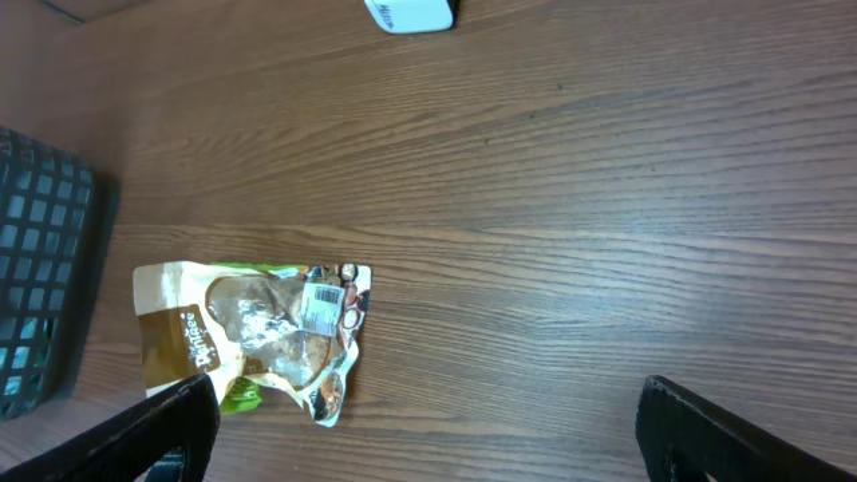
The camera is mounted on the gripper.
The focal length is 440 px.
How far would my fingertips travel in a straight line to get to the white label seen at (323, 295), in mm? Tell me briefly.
Approximately 356 mm.
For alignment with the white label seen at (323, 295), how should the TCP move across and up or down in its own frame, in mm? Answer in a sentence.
Shift 103 mm left and 161 mm down.
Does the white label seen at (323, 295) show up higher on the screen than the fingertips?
Yes.
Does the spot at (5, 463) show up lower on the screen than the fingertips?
Yes.
